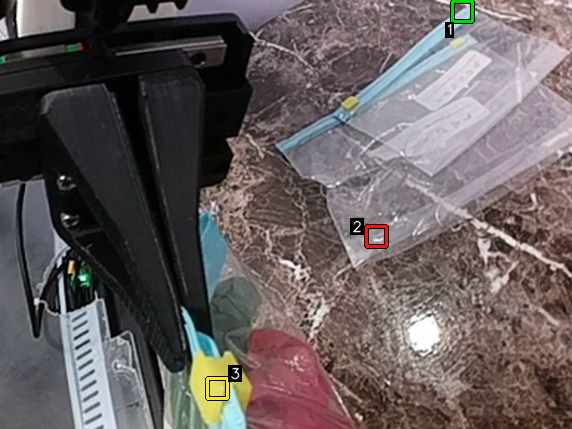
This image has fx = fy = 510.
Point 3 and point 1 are 52cm apart.
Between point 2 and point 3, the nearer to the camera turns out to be point 3.
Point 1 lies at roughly 49cm from the camera.
